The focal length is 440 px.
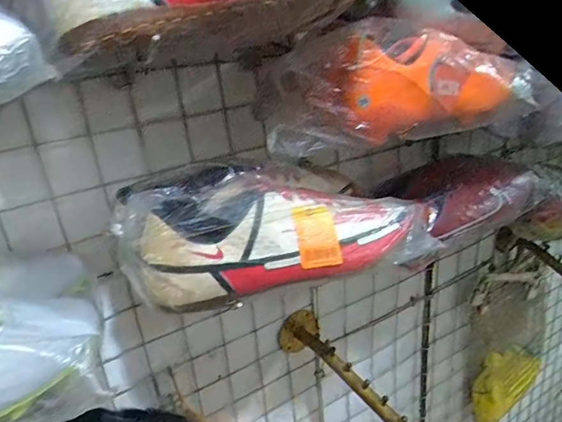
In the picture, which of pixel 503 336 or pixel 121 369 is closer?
pixel 121 369

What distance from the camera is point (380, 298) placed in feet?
2.37

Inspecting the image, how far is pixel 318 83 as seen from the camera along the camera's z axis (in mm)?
399

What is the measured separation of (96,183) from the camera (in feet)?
1.48

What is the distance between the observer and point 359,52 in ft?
1.28

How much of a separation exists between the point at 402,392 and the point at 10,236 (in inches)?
28.96

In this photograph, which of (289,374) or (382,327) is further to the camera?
(382,327)

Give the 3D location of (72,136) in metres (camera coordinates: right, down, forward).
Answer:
(-0.204, -0.073, 0.429)

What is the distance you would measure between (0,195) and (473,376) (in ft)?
3.10

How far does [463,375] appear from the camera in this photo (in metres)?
0.95

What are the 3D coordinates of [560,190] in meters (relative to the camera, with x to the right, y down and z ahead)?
(0.412, -0.030, 0.647)

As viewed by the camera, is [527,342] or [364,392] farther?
[527,342]

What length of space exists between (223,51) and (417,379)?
0.72 m

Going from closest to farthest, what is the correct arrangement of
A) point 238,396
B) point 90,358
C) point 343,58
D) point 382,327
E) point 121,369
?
point 90,358
point 343,58
point 121,369
point 238,396
point 382,327

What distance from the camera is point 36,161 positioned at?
0.42 meters

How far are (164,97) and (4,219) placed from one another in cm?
19.3

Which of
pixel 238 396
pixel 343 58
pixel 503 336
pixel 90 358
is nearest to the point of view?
pixel 90 358

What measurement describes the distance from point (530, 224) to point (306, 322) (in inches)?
13.95

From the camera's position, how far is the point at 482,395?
94.7 cm

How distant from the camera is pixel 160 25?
0.886ft

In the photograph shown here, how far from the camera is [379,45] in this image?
392 mm

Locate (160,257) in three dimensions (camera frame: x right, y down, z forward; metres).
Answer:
(-0.092, 0.036, 0.336)

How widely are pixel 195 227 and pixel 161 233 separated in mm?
30
